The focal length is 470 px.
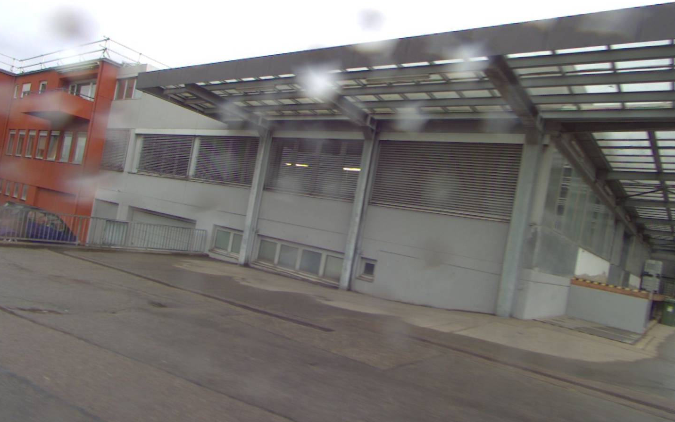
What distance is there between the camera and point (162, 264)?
13.8m

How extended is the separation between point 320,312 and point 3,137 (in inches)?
1293

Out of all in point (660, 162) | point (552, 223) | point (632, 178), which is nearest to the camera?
point (552, 223)

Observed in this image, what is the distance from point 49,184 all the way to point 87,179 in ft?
13.9

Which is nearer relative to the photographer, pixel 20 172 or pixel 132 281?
pixel 132 281

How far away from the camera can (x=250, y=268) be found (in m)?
16.4

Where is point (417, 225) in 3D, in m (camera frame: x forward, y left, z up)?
(12.99, -2.19, -0.39)

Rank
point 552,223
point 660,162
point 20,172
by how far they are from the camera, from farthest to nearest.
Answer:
1. point 20,172
2. point 660,162
3. point 552,223

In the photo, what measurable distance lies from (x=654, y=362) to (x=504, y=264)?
355cm

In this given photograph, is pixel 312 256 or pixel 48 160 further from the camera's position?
pixel 48 160

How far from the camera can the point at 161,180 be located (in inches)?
816

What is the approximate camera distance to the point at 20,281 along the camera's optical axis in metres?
7.53

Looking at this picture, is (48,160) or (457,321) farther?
(48,160)

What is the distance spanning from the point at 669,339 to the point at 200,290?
13047 mm

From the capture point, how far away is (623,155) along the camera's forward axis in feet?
50.5

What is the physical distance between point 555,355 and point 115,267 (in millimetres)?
10094

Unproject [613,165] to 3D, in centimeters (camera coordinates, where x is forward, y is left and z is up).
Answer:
(1568, -894, 141)

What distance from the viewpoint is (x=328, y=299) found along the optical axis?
11.2m

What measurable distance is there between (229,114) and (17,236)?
738 cm

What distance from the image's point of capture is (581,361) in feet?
25.1

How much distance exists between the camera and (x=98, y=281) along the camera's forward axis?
8.69 metres

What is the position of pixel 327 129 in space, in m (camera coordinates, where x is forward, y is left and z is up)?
(15.39, 0.35, 2.56)

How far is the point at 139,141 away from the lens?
73.7ft
